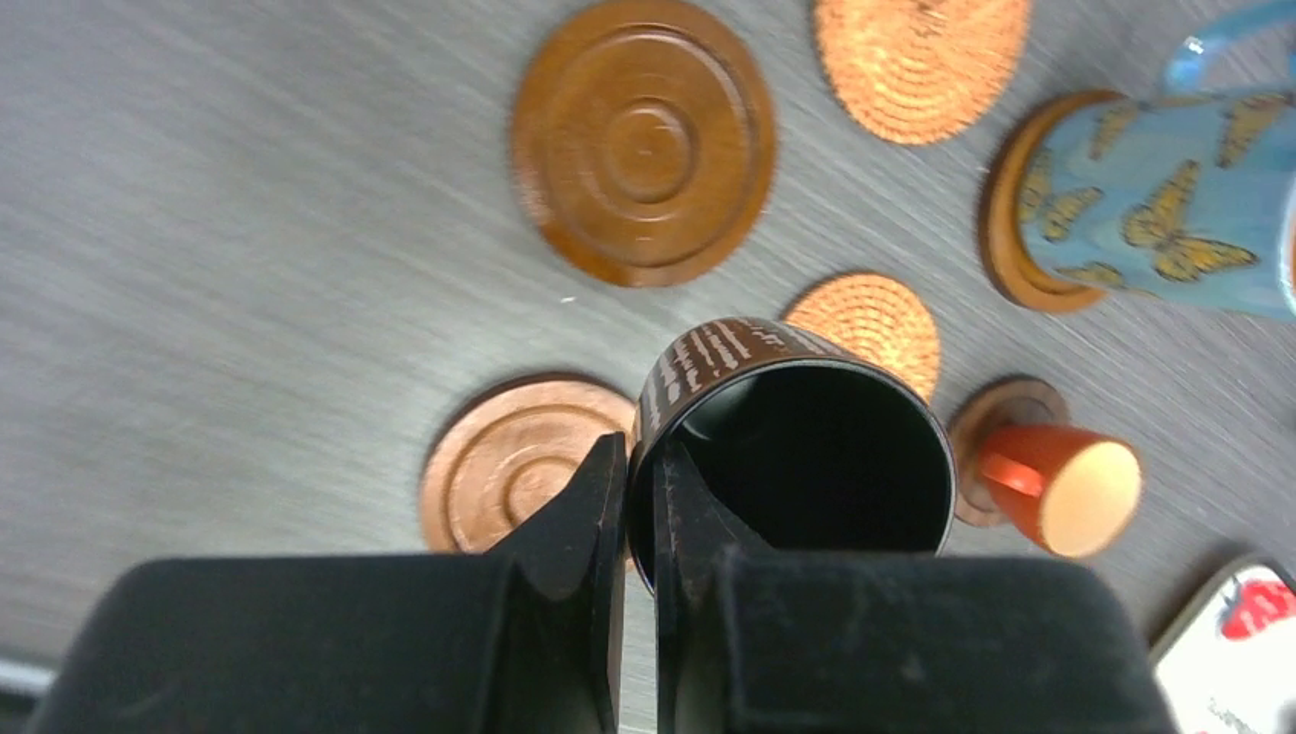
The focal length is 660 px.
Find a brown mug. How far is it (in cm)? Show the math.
Pixel: (1059, 473)
Edge pixels: (1036, 544), (1074, 428)
Apparent size = √((1074 - 1036)² + (544 - 428)²) = 122 px
Physical size ≈ 5.9 cm
Depth = focal length · physical size / apparent size = 660 · 5.9 / 122 = 31.9 cm
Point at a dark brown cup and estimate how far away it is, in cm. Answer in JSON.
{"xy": [816, 444], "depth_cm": 18.1}
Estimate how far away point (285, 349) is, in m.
0.249
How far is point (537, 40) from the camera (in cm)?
24.5
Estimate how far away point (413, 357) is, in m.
0.264
